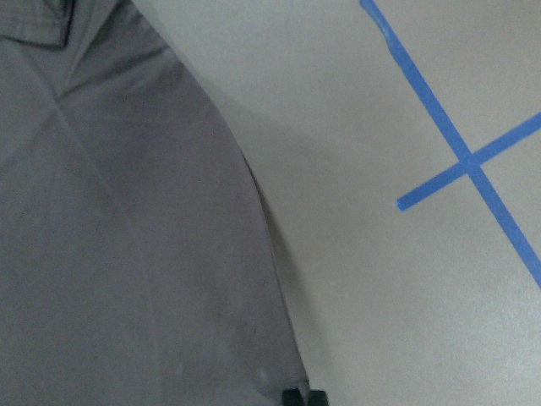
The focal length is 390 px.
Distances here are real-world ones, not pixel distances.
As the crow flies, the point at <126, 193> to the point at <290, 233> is 0.13 m.
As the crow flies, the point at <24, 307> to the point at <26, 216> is 0.07 m.
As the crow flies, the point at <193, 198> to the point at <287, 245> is 0.08 m.
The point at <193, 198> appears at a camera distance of 0.30 m.
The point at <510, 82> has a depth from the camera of 0.27 m.
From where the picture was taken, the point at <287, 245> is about 0.30 m away.
